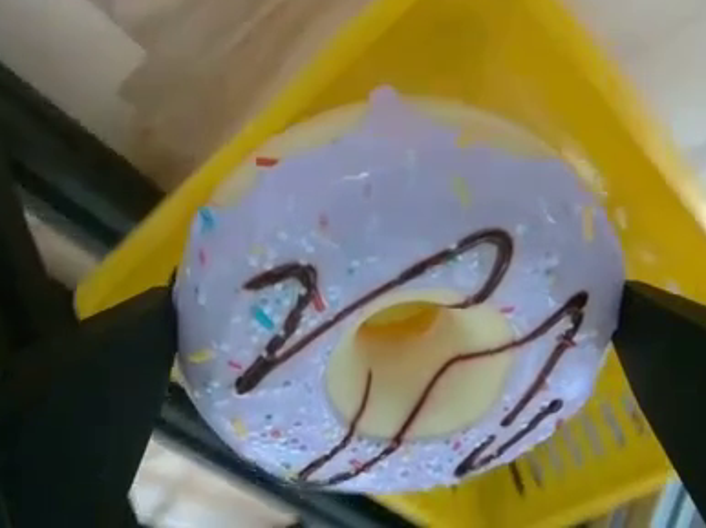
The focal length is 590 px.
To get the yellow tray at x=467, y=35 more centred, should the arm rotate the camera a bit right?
yes

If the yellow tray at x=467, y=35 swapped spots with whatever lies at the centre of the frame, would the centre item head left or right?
right

